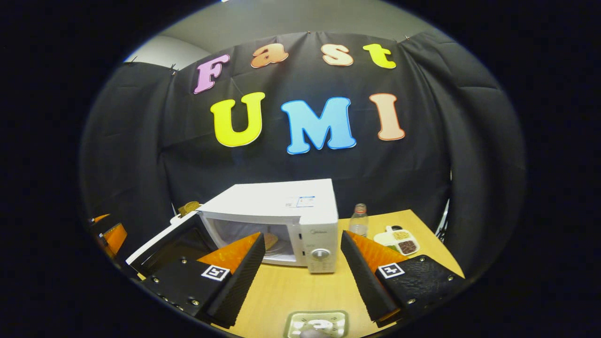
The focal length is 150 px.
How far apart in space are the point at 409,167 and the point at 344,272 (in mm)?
654

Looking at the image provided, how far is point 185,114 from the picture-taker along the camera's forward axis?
0.690 metres

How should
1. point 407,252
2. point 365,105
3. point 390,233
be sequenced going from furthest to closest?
1. point 365,105
2. point 390,233
3. point 407,252

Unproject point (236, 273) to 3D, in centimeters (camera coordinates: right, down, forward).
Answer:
(-4.1, 7.4, 7.0)

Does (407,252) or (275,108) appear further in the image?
(275,108)

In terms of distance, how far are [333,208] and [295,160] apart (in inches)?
16.92

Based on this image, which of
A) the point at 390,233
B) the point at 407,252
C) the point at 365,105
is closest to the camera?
the point at 407,252

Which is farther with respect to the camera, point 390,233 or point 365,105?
point 365,105

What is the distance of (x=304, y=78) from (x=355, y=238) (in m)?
0.816

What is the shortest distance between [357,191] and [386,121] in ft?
1.418

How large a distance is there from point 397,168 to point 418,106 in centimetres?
45.4

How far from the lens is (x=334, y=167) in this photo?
2.311 ft

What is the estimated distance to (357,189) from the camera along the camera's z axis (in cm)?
70.5

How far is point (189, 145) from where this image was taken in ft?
2.367

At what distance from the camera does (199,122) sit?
0.700 m

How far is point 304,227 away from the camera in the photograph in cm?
28.2

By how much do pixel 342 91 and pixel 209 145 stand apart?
78.3 cm

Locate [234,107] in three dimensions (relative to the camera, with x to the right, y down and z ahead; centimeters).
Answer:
(-36.1, -39.7, 68.7)

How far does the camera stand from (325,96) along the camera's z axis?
65.3 cm

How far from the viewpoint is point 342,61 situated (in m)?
0.604

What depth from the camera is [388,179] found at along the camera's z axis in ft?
2.213

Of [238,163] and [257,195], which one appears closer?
[257,195]

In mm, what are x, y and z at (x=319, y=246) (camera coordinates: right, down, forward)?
(41, 183, 291)
